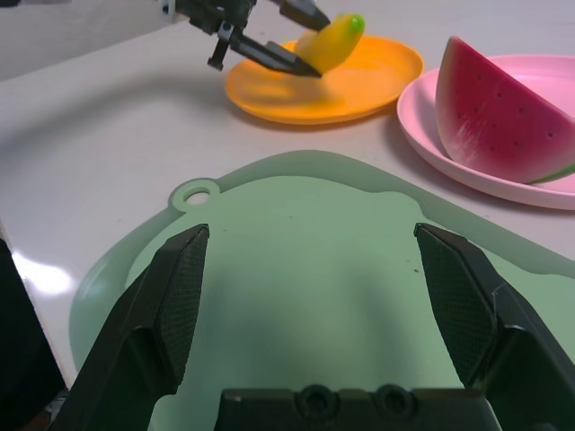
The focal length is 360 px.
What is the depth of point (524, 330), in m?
0.074
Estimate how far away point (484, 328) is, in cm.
8.2
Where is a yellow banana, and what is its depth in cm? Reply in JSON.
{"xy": [324, 49], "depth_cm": 29.6}
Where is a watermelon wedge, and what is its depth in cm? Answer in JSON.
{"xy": [499, 129], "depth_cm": 20.6}
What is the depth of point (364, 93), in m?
0.346
